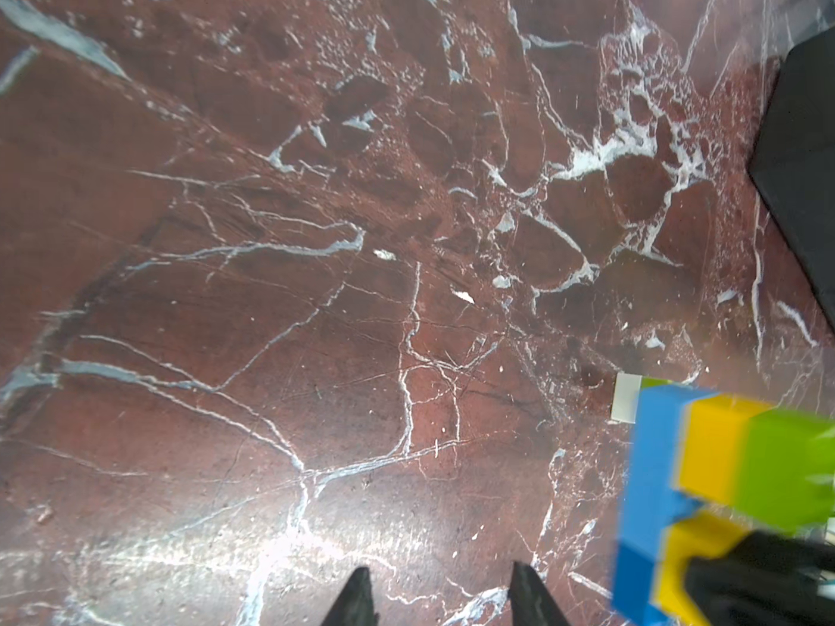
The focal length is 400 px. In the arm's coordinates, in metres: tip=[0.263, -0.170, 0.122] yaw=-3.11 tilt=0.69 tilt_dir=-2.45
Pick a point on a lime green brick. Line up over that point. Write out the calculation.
Lime green brick: at (794, 455)
Where the gripper would land: (315, 458)
Offset right in the picture ~ 0.124 m
Offset up in the picture ~ 0.015 m
Picture right, in the arm's axes = (cos(yaw), sin(yaw)) = (cos(-3.11), sin(-3.11)) = (-1.000, -0.032)
Picture up, in the arm's axes = (-sin(yaw), cos(yaw)) = (0.032, -1.000)
Move = offset right * picture right + offset up * picture up = 0.124 * (-1.000, -0.032) + 0.015 * (0.032, -1.000) = (-0.124, -0.019) m
New position = tip + move = (0.263, -0.170) + (-0.124, -0.019) = (0.139, -0.189) m
Distance to move = sqrt((-0.124)**2 + (-0.019)**2) = 0.125 m
Already lined up (within 0.02 m)? 0.125 >= 0.02, so no
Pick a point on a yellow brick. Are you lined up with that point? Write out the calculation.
Yellow brick: at (719, 415)
Where the gripper would land: (315, 458)
Offset right in the picture ~ 0.118 m
Offset up in the picture ~ 0.024 m
Picture right, in the arm's axes = (cos(yaw), sin(yaw)) = (cos(-3.11), sin(-3.11)) = (-1.000, -0.032)
Picture up, in the arm's axes = (-sin(yaw), cos(yaw)) = (0.032, -1.000)
Move = offset right * picture right + offset up * picture up = 0.118 * (-1.000, -0.032) + 0.024 * (0.032, -1.000) = (-0.117, -0.028) m
New position = tip + move = (0.263, -0.170) + (-0.117, -0.028) = (0.146, -0.198) m
Distance to move = sqrt((-0.117)**2 + (-0.028)**2) = 0.120 m
Lined up (within 0.02 m)? 0.120 >= 0.02, so no
